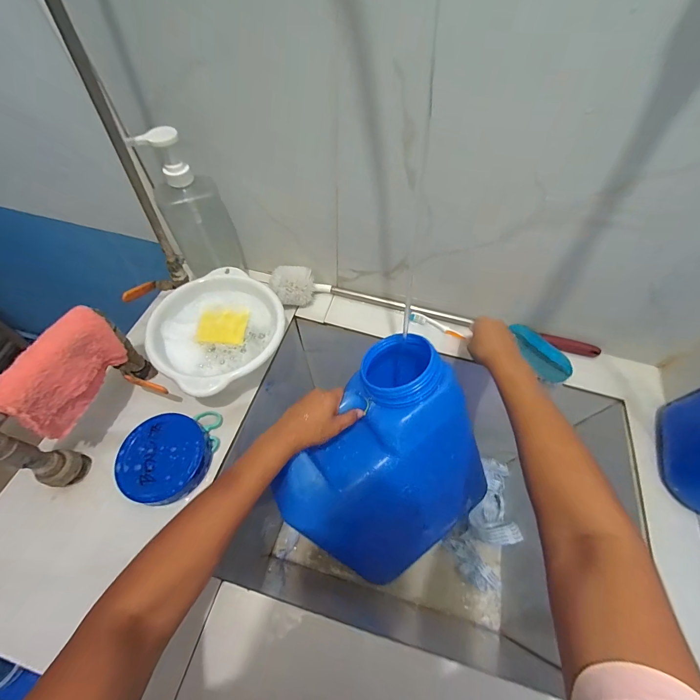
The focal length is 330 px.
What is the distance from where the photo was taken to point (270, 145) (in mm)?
507

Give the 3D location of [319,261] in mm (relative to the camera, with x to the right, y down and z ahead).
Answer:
(-55, -161, 606)

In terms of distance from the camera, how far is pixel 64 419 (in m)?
0.408

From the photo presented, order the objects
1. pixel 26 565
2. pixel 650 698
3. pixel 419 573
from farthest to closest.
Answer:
pixel 419 573 → pixel 26 565 → pixel 650 698

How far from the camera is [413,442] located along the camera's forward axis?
476mm

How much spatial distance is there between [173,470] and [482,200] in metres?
0.544

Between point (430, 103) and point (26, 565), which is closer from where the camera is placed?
point (430, 103)

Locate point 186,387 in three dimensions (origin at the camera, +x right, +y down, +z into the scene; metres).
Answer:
(-0.221, 0.051, 0.453)

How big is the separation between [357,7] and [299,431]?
44.6cm

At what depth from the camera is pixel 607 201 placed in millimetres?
394

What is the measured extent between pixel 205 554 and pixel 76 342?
29.3 cm

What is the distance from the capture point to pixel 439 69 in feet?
1.176

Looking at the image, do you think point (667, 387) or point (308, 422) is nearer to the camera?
point (308, 422)

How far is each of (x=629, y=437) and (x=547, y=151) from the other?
444 mm

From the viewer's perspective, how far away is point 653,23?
0.280 m

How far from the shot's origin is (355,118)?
1.313 ft

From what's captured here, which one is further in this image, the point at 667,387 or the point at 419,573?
the point at 419,573

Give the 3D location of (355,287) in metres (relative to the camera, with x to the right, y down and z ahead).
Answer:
(0.010, -0.120, 0.637)

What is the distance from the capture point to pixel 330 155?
45.1cm

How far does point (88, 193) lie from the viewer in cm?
119.4

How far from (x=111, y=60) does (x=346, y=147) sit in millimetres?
313

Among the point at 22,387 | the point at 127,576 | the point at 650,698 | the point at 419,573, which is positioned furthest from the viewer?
the point at 419,573

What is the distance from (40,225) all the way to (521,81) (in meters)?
1.274
